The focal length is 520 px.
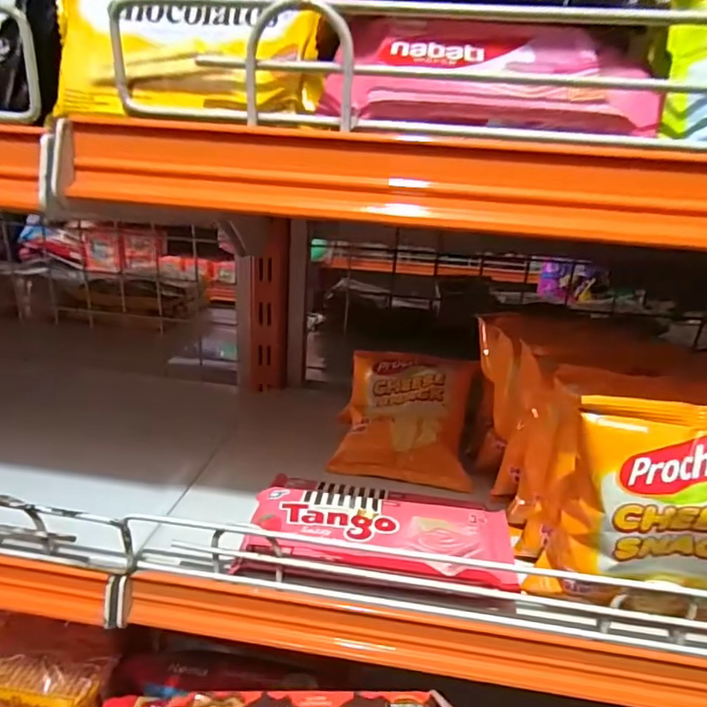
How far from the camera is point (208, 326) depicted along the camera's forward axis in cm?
103.2

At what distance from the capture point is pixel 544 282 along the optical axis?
1805 millimetres

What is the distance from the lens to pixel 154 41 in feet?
0.84

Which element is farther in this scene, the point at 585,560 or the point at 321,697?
the point at 585,560

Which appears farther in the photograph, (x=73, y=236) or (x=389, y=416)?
(x=73, y=236)

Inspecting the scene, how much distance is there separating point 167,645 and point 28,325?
58.3 centimetres

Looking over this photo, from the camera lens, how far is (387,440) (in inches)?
17.88

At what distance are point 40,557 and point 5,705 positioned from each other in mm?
207

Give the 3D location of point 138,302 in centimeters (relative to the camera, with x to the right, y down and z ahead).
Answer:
(-35.8, -7.6, 86.6)

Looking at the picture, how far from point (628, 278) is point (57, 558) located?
196.9 cm

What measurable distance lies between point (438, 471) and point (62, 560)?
29.2 centimetres

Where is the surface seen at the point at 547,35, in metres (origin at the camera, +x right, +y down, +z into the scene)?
(0.092, -0.149, 0.275)

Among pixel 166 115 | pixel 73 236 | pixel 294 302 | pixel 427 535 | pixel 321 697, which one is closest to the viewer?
pixel 321 697

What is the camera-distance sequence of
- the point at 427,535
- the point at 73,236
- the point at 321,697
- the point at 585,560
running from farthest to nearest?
the point at 73,236, the point at 427,535, the point at 585,560, the point at 321,697

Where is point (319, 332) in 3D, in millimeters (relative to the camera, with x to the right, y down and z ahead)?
(-62, -29, 924)

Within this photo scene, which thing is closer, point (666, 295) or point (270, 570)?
point (270, 570)

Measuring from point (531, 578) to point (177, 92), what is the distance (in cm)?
32.6

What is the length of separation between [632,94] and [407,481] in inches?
12.20

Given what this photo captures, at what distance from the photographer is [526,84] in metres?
0.24

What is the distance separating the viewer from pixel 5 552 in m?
0.31

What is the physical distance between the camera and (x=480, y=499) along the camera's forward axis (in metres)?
0.42

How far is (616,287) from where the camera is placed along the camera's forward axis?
1904 millimetres

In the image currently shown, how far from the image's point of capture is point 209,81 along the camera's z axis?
0.811 feet
